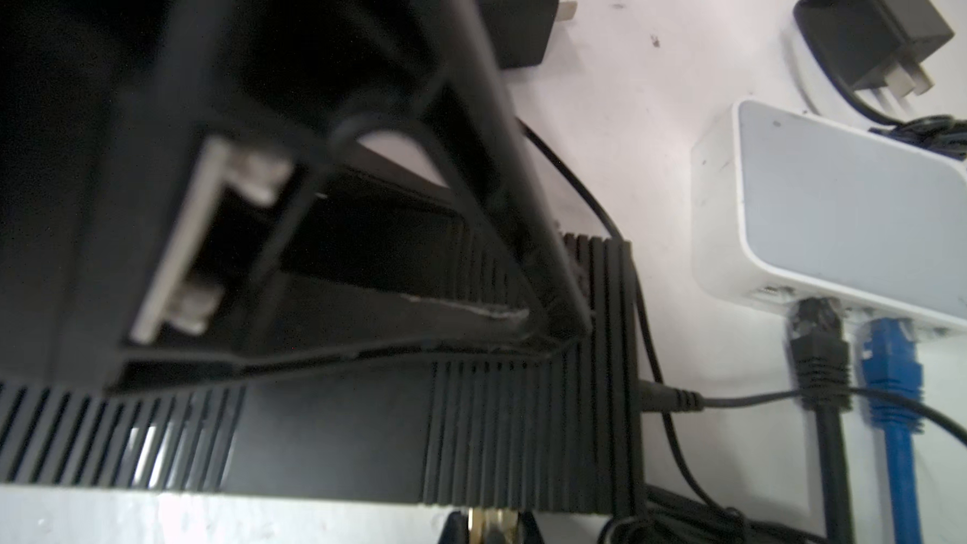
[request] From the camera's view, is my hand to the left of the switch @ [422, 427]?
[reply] nope
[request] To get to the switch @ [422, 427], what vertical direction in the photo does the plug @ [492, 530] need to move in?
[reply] up
